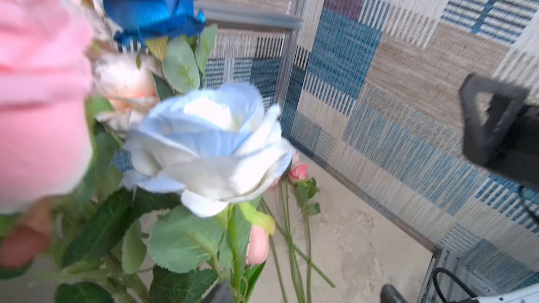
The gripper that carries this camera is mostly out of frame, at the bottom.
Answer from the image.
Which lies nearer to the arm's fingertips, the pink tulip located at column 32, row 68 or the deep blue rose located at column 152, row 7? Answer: pink tulip
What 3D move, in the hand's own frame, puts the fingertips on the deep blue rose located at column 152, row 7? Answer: 10.5 cm left, 10.2 cm up, 13.7 cm forward
